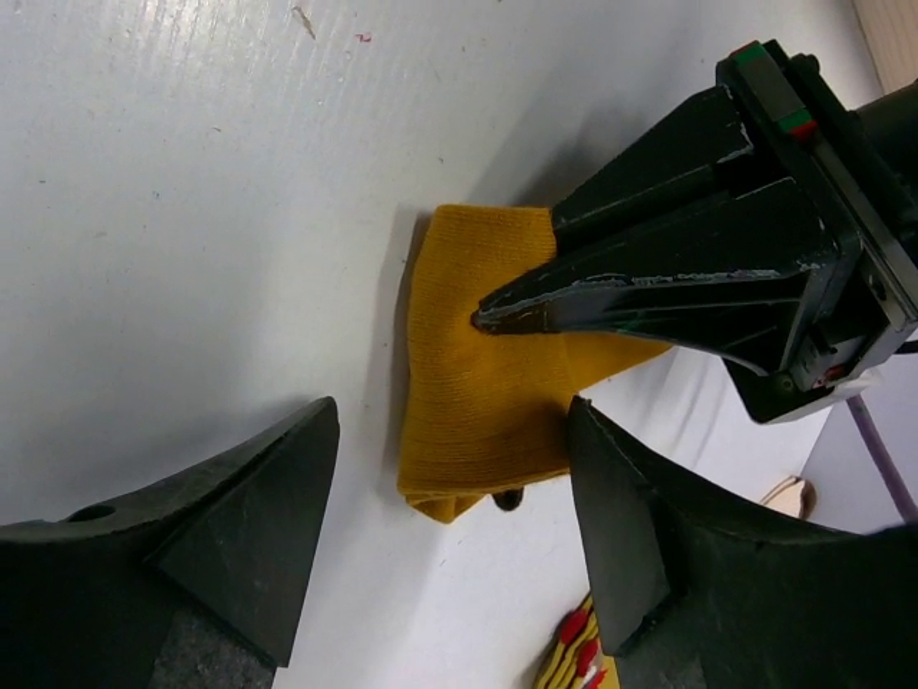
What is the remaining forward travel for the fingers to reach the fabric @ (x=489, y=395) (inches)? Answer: 0.3 inches.
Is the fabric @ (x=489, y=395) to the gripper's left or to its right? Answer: Right.
